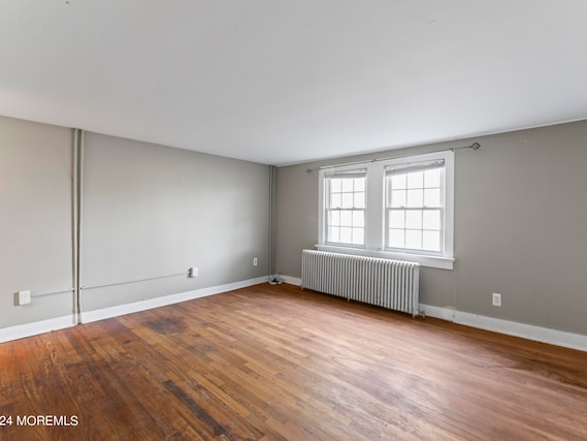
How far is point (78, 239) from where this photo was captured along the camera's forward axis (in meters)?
3.52

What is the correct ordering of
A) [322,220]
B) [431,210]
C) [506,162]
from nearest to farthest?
1. [506,162]
2. [431,210]
3. [322,220]

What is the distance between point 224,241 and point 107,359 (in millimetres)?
2532

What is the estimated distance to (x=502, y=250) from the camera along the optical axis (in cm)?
319

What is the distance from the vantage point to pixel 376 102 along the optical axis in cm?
246

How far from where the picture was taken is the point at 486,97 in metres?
2.31

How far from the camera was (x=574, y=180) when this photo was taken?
2778 millimetres

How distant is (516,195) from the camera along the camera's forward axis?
3.10 m

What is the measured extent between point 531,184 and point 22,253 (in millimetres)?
5572

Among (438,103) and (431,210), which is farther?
(431,210)

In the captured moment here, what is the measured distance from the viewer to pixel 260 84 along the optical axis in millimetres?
2167

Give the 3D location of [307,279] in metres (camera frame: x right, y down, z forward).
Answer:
(0.26, 1.01, 4.91)

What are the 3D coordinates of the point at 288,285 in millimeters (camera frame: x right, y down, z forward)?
(-86, 1224, 5376)

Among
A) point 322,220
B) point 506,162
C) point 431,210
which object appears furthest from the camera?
point 322,220

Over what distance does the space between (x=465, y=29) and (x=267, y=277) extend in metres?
4.90

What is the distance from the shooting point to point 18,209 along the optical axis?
10.4 ft

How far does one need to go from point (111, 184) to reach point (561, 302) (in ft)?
17.5

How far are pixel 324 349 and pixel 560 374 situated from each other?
1997mm

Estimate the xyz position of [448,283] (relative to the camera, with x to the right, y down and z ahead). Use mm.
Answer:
(1989, 807, 3571)

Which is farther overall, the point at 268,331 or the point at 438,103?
the point at 268,331

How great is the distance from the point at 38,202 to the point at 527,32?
14.8 ft

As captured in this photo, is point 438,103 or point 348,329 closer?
point 438,103

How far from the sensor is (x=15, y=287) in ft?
10.3
